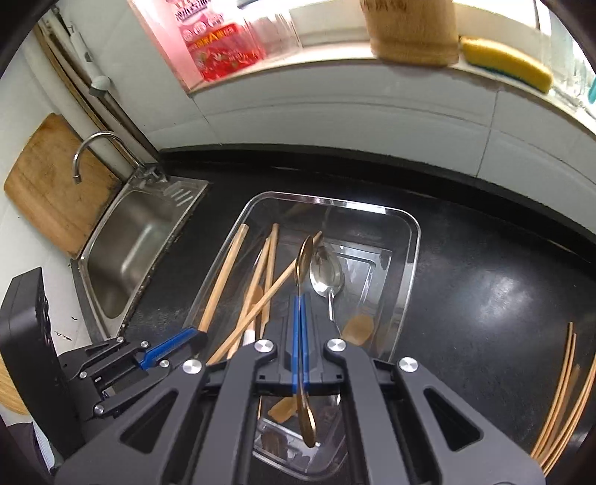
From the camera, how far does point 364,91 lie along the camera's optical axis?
202 millimetres

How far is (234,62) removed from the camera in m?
0.243

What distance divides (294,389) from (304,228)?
23.3 centimetres

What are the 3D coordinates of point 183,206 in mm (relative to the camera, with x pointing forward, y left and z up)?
(402, 227, 74)

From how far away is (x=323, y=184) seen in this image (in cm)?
32.5

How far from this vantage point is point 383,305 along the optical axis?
215 mm

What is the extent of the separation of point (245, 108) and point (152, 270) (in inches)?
12.38

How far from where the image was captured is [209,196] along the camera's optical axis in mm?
398

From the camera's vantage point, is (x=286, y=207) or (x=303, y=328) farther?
(x=286, y=207)

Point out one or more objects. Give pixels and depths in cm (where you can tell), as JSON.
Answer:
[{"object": "gold spoon", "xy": [303, 261]}, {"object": "black counter", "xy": [484, 298], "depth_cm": 18.2}]

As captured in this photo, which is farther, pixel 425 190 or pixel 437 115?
pixel 425 190

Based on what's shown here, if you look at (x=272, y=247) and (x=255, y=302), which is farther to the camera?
(x=272, y=247)

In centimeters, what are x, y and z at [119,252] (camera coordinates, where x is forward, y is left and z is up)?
(60.1, 61.5, -2.4)

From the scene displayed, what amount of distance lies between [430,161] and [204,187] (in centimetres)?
38.4

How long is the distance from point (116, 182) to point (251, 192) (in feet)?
2.170

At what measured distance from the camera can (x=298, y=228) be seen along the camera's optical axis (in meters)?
0.291

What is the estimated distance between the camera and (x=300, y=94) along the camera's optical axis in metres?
0.241

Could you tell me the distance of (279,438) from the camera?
17.0 cm
